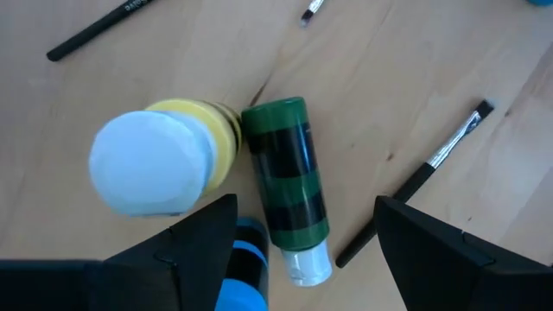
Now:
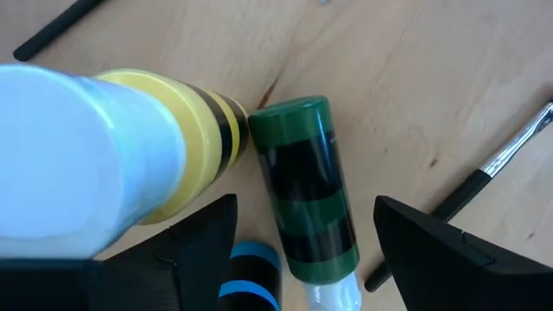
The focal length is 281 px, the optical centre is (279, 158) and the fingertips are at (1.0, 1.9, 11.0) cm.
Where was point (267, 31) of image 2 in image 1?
[258, 46]
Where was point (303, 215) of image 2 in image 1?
[283, 190]
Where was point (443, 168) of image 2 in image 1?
[398, 161]
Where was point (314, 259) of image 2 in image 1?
[293, 227]
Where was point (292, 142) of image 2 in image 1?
[276, 129]
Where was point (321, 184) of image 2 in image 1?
[297, 165]
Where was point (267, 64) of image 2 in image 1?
[258, 72]
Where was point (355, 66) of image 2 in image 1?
[328, 76]
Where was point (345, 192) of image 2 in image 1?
[317, 173]
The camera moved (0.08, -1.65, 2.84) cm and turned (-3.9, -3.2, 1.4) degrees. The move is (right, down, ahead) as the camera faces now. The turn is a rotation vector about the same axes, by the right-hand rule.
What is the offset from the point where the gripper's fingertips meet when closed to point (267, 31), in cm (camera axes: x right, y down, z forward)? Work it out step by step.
In image 1: (258, 46)
Lens distortion: small
With the camera's turn undone = (258, 46) rotated by (3.9, 3.2, -1.4) degrees = (270, 24)
Parallax in y = 24 - 31 = -7 px, too small to triangulate
Depth ≈ 12.2 cm
Right of the camera = (x - centre x) × depth / focal length = (267 - 279) × 12.2 / 281 = -0.5 cm
Down from the camera = (y - centre y) × depth / focal length = (31 - 158) × 12.2 / 281 = -5.5 cm
Offset = (right, down, depth) - fingertips = (-0.5, -5.5, 12.2) - (1.0, 1.9, 11.0) = (-1.5, -7.4, 1.2) cm
Between the fingers? no
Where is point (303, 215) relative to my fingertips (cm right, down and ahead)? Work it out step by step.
In image 1: (283, 190)
Lens distortion: small
With the camera's turn undone = (283, 190) rotated by (3.9, 3.2, -1.4) degrees = (299, 170)
Parallax in y = 170 - 215 = -45 px
Pixels from centre = 170 - 158 = 12 px
Depth = (focal length × move down - pixels from centre × move ahead) / parallax = (281 × (-1.65) - 12 × 2.84) / (-45) = (-463.65 - 34.08) / (-45) = -497.73 / (-45) = 11.1 cm
Right of the camera = (x - centre x) × depth / focal length = (303 - 279) × 11.1 / 281 = 0.9 cm
Down from the camera = (y - centre y) × depth / focal length = (215 - 158) × 11.1 / 281 = 2.3 cm
Offset = (right, down, depth) - fingertips = (0.9, 2.3, 11.1) - (1.0, 1.9, 11.0) = (-0.1, 0.4, 0.1) cm
Between the fingers? yes
